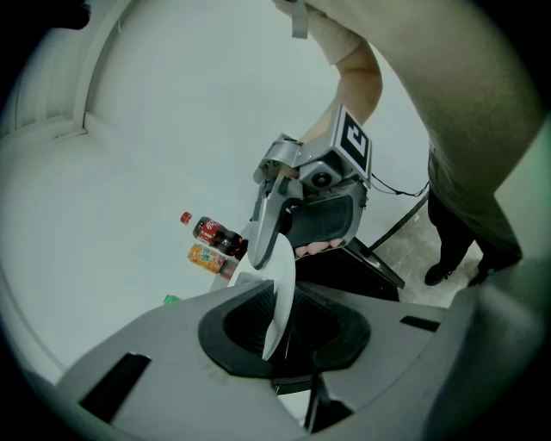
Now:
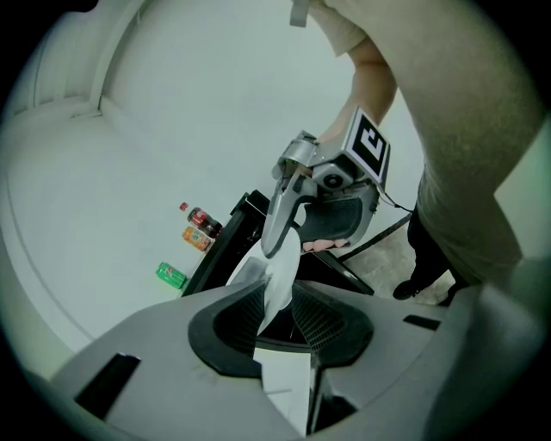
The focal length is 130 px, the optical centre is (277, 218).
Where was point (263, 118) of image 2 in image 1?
[267, 108]
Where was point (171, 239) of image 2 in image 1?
[174, 261]
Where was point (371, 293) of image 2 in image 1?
[403, 284]
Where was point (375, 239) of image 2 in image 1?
[395, 229]
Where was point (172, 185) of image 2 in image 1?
[168, 199]
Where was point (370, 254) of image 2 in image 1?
[392, 244]
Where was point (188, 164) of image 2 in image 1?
[184, 173]
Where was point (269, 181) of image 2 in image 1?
hidden
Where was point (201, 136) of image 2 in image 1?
[197, 137]
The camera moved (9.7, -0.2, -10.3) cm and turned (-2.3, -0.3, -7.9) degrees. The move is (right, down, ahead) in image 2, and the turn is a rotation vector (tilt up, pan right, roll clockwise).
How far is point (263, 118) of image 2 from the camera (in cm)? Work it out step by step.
Match in image 1: (267, 108)
Lens distortion: too large to triangulate
Depth ≈ 55.8 cm
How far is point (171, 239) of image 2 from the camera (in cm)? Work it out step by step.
Match in image 1: (174, 261)
Lens distortion: too large to triangulate
Depth ≈ 56.1 cm
